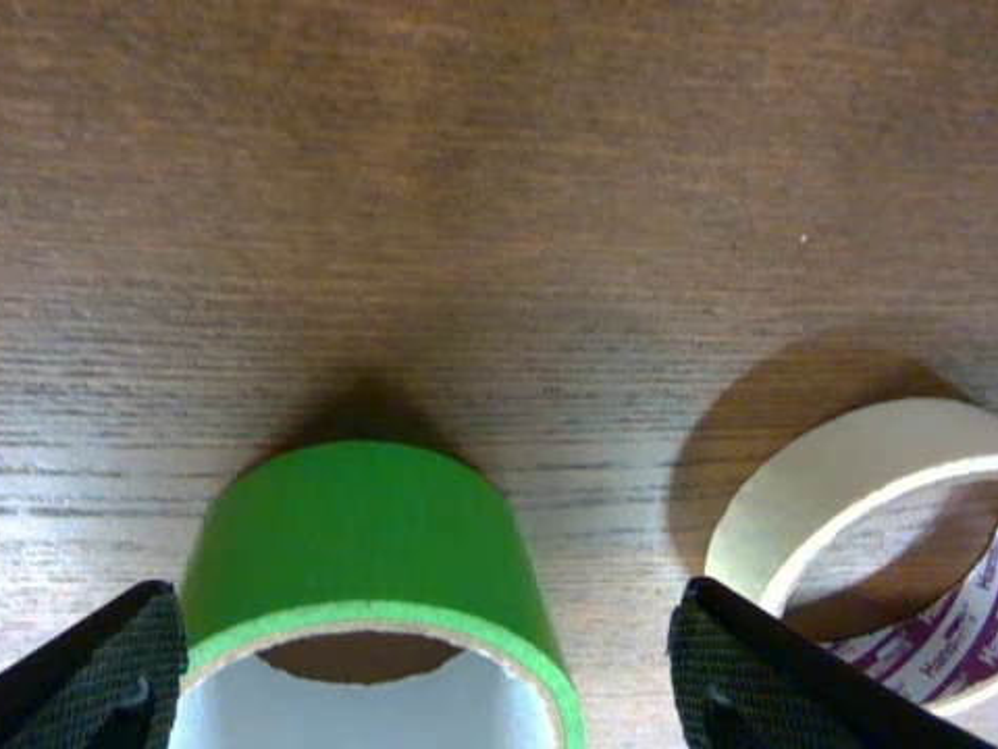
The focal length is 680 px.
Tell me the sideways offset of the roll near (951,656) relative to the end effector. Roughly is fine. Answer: 0.14 m to the right
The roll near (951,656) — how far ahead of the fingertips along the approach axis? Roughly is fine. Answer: ~0.06 m
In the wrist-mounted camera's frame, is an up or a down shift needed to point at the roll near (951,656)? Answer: down
